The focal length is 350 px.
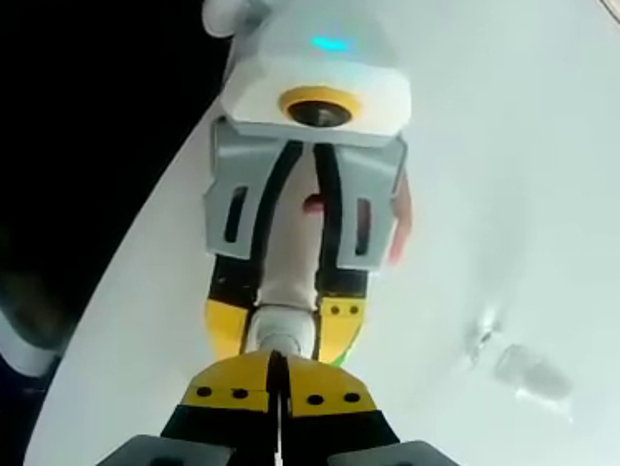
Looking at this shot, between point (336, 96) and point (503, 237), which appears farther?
point (503, 237)

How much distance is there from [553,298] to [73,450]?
17.08 inches

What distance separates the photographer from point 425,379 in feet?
0.773

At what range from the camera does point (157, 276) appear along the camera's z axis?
0.220 m

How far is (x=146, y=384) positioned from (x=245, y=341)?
0.124m

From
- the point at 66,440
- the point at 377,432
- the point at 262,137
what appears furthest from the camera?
the point at 66,440

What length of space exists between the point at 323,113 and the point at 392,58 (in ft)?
0.095

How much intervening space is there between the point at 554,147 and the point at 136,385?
0.385 metres

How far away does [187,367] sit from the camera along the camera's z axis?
221 mm

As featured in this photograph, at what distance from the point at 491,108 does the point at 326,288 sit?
7.83 inches

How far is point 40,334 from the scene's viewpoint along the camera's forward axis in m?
0.292

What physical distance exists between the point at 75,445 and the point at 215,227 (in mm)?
256

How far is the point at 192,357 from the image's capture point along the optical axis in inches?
8.72

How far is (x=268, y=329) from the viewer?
144 mm

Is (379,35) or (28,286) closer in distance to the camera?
(379,35)

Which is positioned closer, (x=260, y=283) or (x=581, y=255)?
(x=260, y=283)

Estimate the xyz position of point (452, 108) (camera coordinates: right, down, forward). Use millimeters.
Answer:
(108, -90, 236)

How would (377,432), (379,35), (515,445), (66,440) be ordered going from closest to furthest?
(377,432) < (379,35) < (66,440) < (515,445)

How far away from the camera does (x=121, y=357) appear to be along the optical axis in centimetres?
21.7

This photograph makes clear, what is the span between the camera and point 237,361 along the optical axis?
0.337 feet

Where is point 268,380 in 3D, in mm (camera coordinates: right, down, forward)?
(-11, 43, 94)

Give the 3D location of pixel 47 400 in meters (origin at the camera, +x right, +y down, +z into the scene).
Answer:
(-0.217, 0.153, 0.210)

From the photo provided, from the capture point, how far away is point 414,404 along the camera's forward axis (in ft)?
0.771
